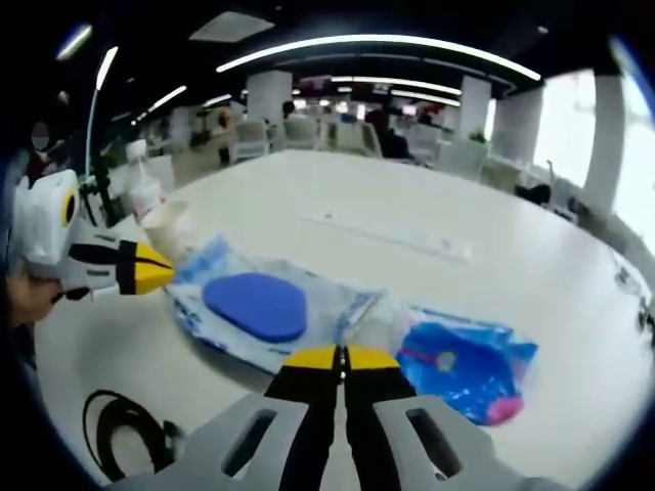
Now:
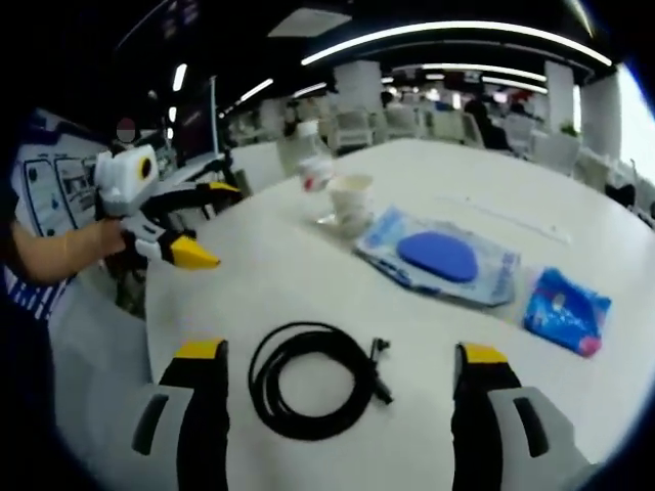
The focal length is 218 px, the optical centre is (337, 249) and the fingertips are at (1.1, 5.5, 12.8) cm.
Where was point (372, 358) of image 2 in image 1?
[165, 443]
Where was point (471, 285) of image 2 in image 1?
[291, 349]
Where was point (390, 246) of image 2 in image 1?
[197, 286]
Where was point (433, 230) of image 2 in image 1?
[260, 271]
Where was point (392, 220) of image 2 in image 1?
[215, 255]
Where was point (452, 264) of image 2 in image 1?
[271, 316]
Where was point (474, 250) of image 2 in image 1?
[308, 295]
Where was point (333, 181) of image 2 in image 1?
[154, 211]
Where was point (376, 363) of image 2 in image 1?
[173, 452]
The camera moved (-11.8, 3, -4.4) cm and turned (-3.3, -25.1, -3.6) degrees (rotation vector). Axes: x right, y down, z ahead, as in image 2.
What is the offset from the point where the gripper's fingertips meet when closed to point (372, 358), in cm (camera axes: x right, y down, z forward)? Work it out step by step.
In image 1: (165, 443)
Lens distortion: too large to triangulate
Estimated depth: about 16.5 cm
Right of the camera: about 2.9 cm
Down from the camera: about 9.2 cm
From the fingertips = (right, down, depth) - fingertips = (2.9, 9.2, 16.5) - (1.1, 5.5, 12.8) = (1.8, 3.7, 3.7) cm
Between the fingers? no
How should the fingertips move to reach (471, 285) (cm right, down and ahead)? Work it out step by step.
In image 1: (291, 349)
Lens distortion: too large to triangulate
Estimated depth: about 20.7 cm
Right of the camera: about 15.0 cm
Down from the camera: about 4.1 cm
From the fingertips = (right, down, depth) - fingertips = (15.0, 4.1, 20.7) - (1.1, 5.5, 12.8) = (13.9, -1.4, 7.9) cm
Between the fingers? no
